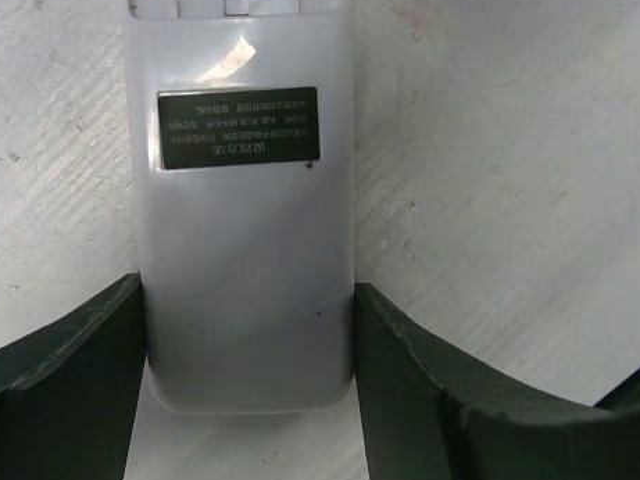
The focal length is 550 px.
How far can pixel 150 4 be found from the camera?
12.1 cm

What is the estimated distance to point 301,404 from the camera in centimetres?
14.1

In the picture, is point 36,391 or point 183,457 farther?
point 183,457

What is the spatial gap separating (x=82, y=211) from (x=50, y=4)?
0.175 feet

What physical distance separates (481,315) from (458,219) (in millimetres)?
30

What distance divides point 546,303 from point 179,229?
0.109m

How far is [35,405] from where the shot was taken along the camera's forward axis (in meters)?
0.074

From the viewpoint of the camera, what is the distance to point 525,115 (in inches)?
6.05

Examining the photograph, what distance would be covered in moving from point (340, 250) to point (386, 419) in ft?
0.146

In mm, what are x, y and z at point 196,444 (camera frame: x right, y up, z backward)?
(-37, -62, -163)

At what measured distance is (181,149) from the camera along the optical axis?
0.410 feet

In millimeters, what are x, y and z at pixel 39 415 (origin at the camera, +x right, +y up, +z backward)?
(-41, -25, -76)

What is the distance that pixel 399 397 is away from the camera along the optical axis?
94 millimetres

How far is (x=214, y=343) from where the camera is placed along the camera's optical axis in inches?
5.32

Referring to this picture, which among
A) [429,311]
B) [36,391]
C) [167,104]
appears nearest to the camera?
[36,391]

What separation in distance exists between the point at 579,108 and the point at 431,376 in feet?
0.347

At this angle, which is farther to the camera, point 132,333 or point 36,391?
point 132,333

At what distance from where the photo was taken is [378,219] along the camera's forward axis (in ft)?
0.507

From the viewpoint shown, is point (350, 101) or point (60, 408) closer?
point (60, 408)

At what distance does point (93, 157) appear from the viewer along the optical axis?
0.140 metres

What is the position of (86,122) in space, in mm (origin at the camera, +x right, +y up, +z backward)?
(-61, 31, -137)

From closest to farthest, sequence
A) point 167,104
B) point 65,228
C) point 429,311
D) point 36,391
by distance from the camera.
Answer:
1. point 36,391
2. point 167,104
3. point 65,228
4. point 429,311
